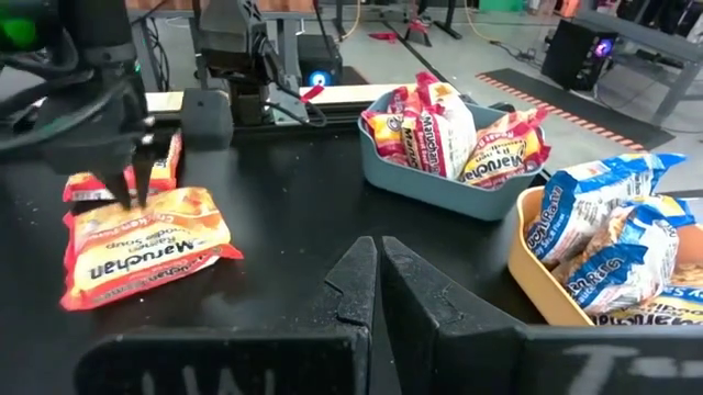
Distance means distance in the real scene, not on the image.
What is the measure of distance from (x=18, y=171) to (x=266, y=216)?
1.020 feet

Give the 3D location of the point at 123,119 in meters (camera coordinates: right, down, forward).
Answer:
(-0.153, -0.051, 0.242)

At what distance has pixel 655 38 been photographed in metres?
2.544

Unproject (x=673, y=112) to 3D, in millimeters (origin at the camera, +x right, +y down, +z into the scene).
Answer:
(2486, -631, 2727)

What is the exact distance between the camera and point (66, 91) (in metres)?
0.245

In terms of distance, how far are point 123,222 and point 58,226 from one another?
0.099 metres

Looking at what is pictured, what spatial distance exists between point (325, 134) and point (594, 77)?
3310 millimetres

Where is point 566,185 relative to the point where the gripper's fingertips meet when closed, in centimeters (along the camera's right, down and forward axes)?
(15.7, -2.5, 16.8)

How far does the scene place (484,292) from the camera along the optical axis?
1.078 feet

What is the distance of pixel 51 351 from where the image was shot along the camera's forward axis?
261 millimetres

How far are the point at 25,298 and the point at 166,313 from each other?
0.118 metres

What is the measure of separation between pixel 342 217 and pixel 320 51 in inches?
70.46

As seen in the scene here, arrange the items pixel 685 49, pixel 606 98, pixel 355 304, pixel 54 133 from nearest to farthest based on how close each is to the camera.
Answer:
pixel 355 304 < pixel 54 133 < pixel 685 49 < pixel 606 98

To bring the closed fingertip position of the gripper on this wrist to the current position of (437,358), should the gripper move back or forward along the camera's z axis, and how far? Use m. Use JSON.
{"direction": "back", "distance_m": 0.051}

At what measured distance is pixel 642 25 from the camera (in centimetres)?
271.1

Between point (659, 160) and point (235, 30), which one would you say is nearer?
point (659, 160)

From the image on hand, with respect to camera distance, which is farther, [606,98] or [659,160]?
[606,98]

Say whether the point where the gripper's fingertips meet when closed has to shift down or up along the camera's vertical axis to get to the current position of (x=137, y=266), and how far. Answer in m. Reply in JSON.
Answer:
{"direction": "down", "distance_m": 0.039}

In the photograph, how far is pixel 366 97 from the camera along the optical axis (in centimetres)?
65.5

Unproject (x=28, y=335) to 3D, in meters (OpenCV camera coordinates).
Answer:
(-0.244, 0.107, 0.270)

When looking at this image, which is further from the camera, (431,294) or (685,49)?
(685,49)

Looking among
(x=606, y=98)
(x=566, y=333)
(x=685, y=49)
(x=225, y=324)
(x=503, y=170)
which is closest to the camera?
(x=566, y=333)

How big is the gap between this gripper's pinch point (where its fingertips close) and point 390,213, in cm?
30.0

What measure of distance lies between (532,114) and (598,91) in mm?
3222

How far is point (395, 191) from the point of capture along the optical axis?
425mm

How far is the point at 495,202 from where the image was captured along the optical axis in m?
0.375

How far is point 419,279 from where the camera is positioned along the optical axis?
0.077m
